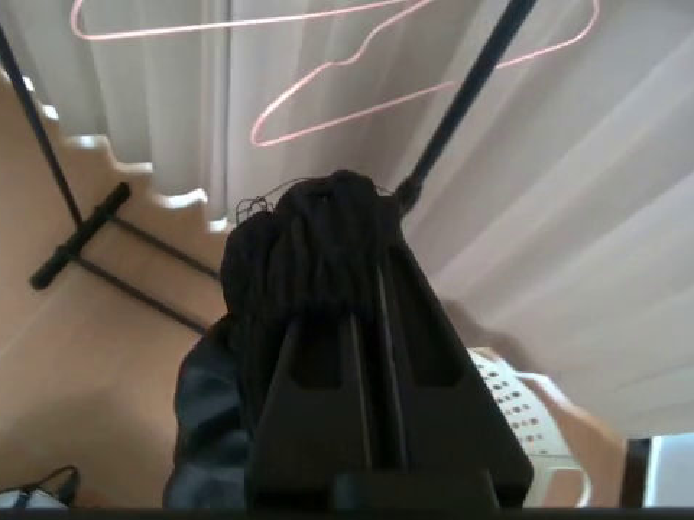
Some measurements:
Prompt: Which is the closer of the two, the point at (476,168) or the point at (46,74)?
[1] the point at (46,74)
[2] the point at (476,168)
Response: [2] the point at (476,168)

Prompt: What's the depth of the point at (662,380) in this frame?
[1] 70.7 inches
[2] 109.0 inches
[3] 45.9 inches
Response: [3] 45.9 inches

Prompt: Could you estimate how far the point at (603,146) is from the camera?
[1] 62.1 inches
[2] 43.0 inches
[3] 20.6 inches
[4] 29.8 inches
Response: [4] 29.8 inches

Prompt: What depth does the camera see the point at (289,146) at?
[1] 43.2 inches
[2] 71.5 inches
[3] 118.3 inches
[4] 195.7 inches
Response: [1] 43.2 inches

